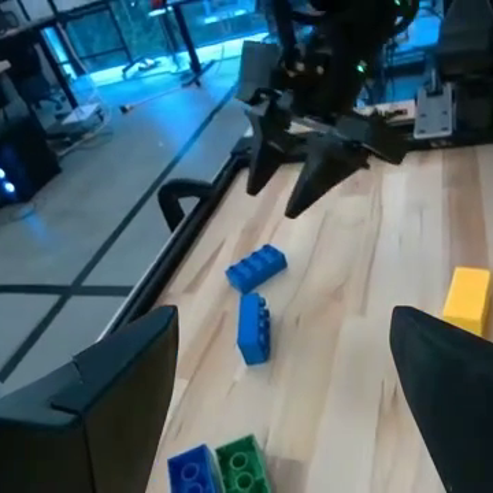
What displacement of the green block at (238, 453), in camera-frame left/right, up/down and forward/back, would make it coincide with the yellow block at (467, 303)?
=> right by 189 millimeters / up by 107 millimeters / forward by 38 millimeters
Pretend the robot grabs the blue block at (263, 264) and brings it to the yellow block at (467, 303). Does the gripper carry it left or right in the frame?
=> right
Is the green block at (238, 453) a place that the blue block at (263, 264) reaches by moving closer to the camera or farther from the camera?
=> closer
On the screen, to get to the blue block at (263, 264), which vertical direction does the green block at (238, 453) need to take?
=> up
